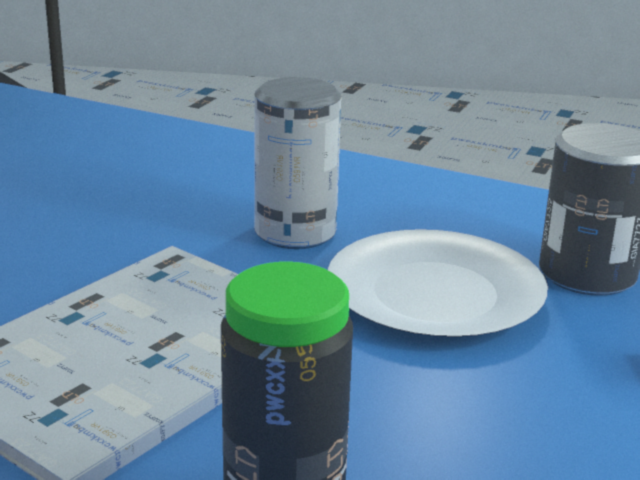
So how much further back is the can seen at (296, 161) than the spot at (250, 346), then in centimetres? 31.8 cm.
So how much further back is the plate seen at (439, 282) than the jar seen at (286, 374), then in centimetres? 30.8 cm.
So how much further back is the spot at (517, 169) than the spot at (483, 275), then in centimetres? 198.1 cm.
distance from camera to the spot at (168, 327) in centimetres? Close to 69.5 cm.
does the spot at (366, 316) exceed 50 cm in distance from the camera Yes
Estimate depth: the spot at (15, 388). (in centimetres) Close to 62.9 cm.
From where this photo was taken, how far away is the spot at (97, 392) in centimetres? It's 62.7 cm away.
